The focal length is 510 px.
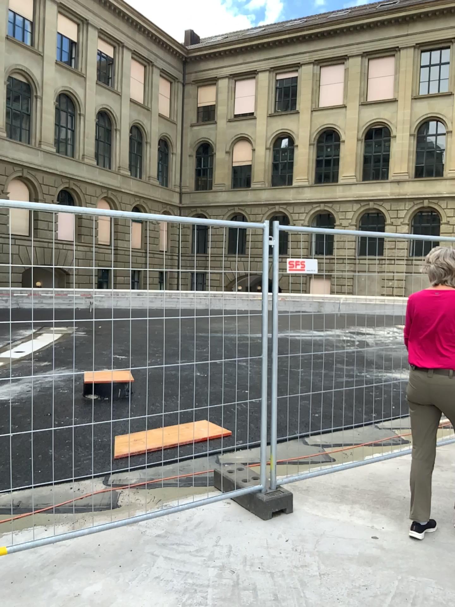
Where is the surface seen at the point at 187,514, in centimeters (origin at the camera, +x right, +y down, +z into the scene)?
(-28, 142, 337)

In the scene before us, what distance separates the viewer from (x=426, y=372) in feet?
10.2

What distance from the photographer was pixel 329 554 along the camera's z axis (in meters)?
2.90

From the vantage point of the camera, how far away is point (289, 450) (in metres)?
4.61

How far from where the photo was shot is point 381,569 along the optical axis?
276 cm

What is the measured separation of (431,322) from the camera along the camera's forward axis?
10.1ft

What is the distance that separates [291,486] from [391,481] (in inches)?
31.3

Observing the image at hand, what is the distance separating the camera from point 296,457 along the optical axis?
4.45m

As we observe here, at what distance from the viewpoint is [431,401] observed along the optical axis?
307 centimetres

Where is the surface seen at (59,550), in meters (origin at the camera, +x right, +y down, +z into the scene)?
(-0.97, 1.42, 2.90)

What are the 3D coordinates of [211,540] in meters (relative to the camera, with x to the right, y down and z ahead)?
(-0.11, 1.44, 3.05)

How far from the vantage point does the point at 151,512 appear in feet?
11.0

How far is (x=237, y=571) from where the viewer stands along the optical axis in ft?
8.98

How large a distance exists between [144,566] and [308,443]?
2.36 meters
